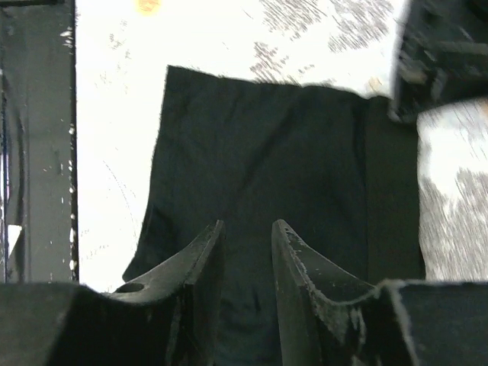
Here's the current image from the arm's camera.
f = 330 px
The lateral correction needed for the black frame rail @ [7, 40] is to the left.
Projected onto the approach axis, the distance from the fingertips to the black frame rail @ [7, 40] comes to 18.9cm.
